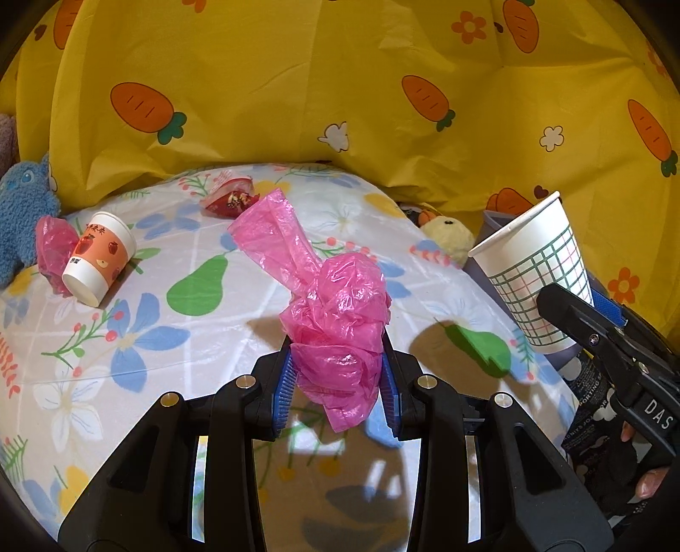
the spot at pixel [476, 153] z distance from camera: 53.2 cm
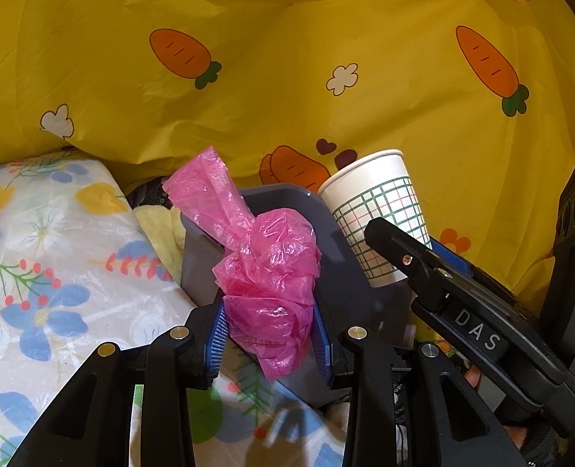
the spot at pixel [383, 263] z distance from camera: 14.7 cm
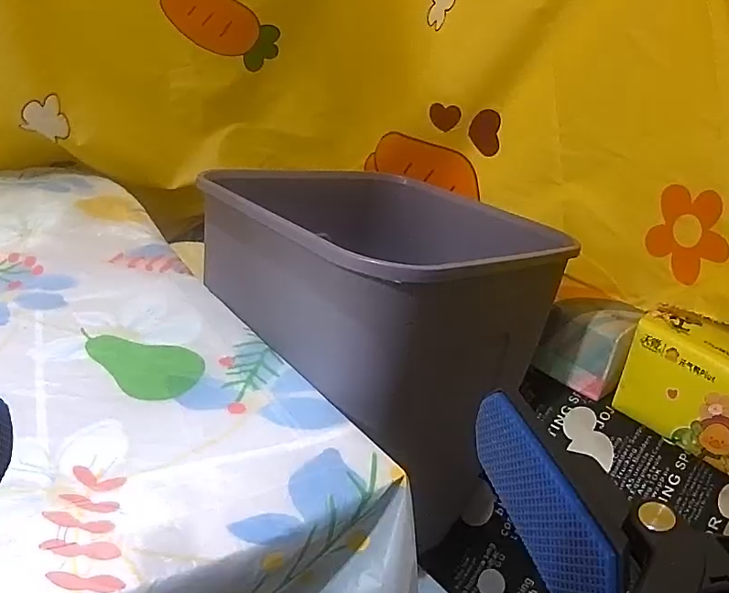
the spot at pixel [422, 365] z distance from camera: 32.6 cm
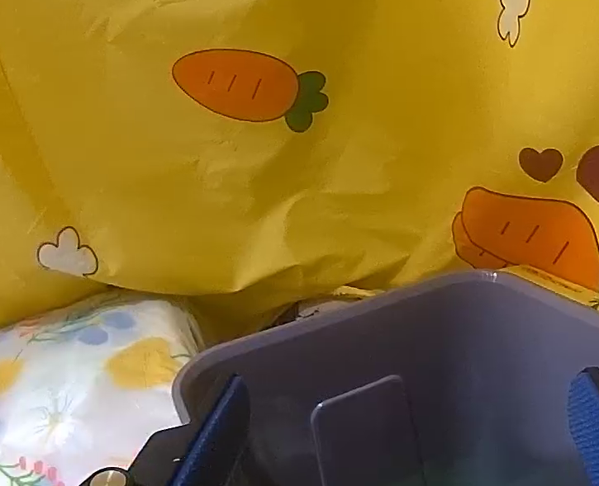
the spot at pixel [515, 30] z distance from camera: 34.7 cm
